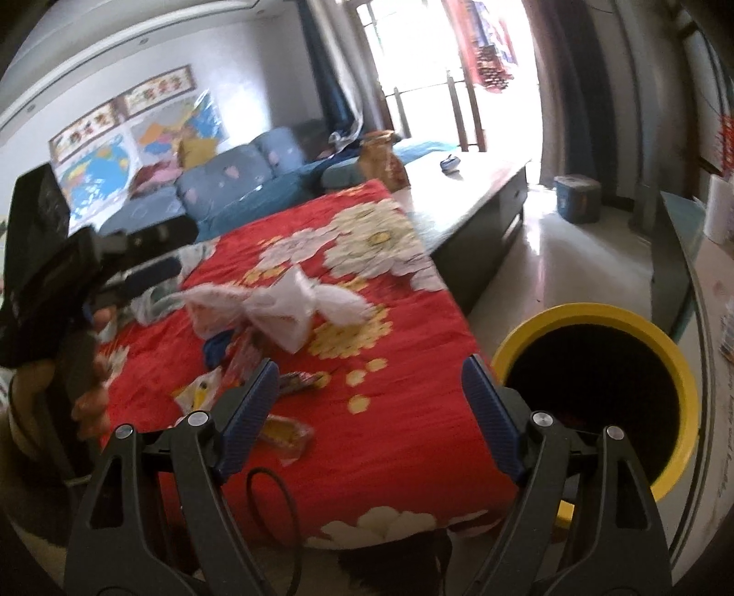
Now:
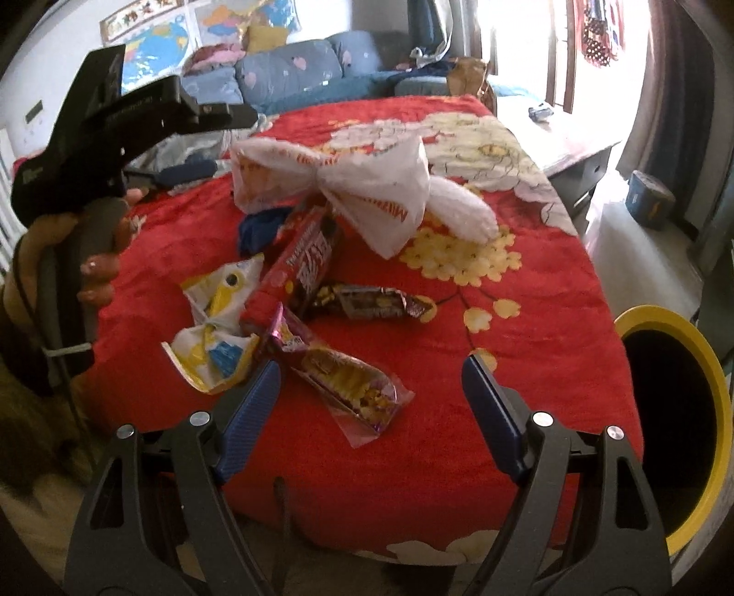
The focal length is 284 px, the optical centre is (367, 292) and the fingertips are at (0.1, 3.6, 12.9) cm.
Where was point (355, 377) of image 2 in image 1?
[282, 427]
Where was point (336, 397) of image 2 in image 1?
[274, 440]
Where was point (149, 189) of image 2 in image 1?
[127, 321]
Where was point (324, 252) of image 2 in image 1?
[255, 357]
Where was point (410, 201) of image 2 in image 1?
[298, 312]
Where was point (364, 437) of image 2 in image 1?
[290, 459]
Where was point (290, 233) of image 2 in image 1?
[234, 348]
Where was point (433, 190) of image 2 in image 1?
[317, 299]
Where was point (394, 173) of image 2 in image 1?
[286, 296]
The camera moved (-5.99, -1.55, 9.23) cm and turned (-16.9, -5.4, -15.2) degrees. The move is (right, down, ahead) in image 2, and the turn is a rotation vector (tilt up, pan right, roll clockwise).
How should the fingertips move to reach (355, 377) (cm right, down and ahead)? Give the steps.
In image 1: (282, 427)
Lens distortion: too large to triangulate
Depth by eye ≈ 13.6 cm
Right of the camera = (x - centre x) · depth / focal length = (355 - 367) · 13.6 / 284 = -0.6 cm
Down from the camera = (y - centre y) · depth / focal length = (377 - 292) · 13.6 / 284 = 4.1 cm
Offset = (right, down, depth) - fingertips = (-0.6, 4.1, 13.6) - (0.1, 3.6, 12.9) = (-0.7, 0.5, 0.7) cm
Between the fingers? maybe
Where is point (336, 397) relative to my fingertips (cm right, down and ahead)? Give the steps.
In image 1: (274, 440)
Lens distortion: too large to triangulate
Depth by eye ≈ 13.4 cm
Right of the camera ≈ -1.5 cm
Down from the camera ≈ 5.2 cm
Offset = (right, down, depth) - fingertips = (-1.5, 5.2, 13.4) - (0.1, 3.6, 12.9) = (-1.6, 1.6, 0.5) cm
Between the fingers? maybe
